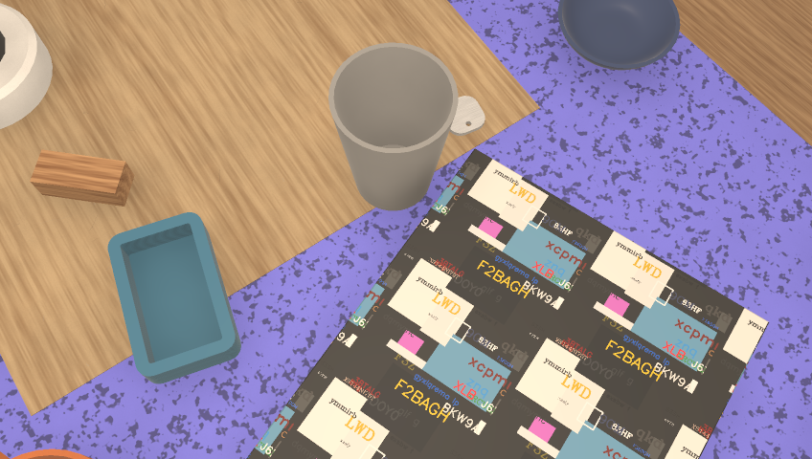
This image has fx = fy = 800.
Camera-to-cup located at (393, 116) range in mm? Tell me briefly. Roughly 519 mm from the viewpoint.
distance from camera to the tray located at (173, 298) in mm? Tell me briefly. Roughly 501 mm.
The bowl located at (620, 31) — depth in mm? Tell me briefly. 588 mm, roughly.
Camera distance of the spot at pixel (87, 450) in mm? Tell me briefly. Roughly 468 mm.
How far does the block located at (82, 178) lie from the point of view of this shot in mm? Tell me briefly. Roughly 514 mm from the viewpoint.
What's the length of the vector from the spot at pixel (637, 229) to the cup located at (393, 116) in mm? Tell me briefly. The distance is about 178 mm.
